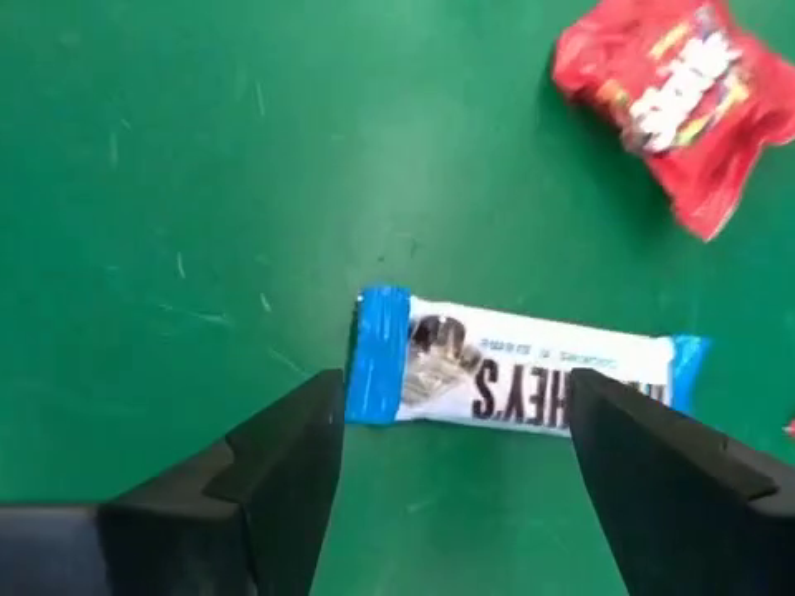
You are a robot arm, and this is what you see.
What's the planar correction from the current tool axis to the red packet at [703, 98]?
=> 7.1 cm right / 5.8 cm up.
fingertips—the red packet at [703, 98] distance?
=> 11.2 cm.
